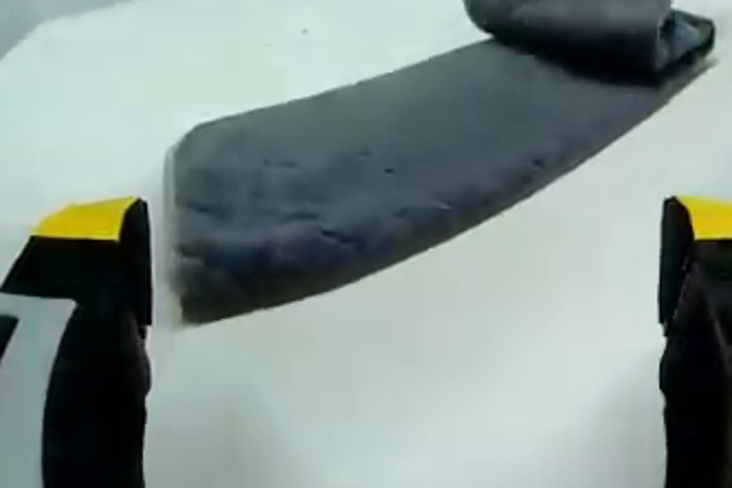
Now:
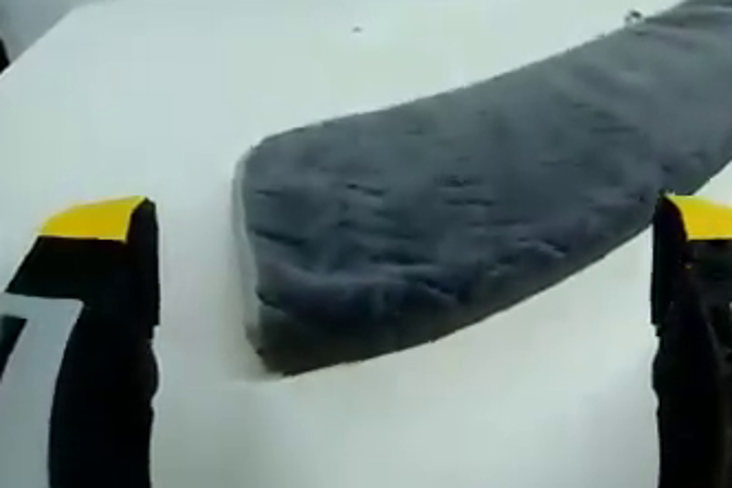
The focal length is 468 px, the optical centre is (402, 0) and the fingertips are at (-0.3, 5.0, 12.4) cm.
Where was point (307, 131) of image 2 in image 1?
[234, 119]
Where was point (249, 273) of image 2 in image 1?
[173, 237]
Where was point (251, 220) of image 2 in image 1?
[178, 194]
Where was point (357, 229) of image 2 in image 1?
[271, 197]
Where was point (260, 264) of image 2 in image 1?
[183, 229]
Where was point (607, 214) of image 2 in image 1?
[503, 175]
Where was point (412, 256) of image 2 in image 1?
[318, 216]
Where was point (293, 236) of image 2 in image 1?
[214, 205]
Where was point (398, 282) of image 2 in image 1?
[305, 237]
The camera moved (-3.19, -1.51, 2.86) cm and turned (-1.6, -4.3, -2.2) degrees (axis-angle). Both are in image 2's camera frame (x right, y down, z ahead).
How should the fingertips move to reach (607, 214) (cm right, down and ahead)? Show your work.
Match in image 1: (503, 175)
Lens distortion: too large to triangulate
Depth: about 18.1 cm
Right of the camera: about 9.3 cm
Down from the camera: about 9.7 cm
From the fingertips = (right, down, depth) - fingertips = (9.3, 9.7, 18.1) - (-0.3, 5.0, 12.4) = (9.6, 4.7, 5.7) cm
Between the fingers? no
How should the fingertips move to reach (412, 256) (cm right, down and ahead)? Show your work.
Match in image 1: (318, 216)
Lens distortion: too large to triangulate
Depth: about 17.1 cm
Right of the camera: about 0.4 cm
Down from the camera: about 10.4 cm
From the fingertips = (right, down, depth) - fingertips = (0.4, 10.4, 17.1) - (-0.3, 5.0, 12.4) = (0.7, 5.4, 4.7) cm
Between the fingers? no
